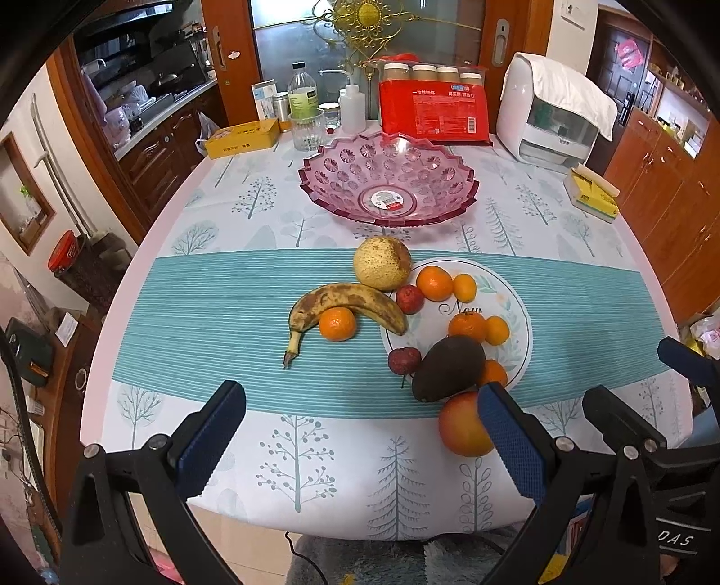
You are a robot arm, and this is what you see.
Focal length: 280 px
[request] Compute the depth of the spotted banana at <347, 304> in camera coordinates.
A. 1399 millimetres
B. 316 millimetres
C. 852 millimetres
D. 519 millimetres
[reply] B
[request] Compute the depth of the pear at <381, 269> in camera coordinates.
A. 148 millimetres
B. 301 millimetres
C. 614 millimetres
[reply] B
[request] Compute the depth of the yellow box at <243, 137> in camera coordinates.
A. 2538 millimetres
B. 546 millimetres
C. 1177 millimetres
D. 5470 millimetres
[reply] B
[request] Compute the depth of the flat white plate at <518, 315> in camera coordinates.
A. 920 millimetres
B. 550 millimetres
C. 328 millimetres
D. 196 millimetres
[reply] C
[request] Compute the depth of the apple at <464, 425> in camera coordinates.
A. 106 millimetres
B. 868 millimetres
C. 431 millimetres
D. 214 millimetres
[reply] D
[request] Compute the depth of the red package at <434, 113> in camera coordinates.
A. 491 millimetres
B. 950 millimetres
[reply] A
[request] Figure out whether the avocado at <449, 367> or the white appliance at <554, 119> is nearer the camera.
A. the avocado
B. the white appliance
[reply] A
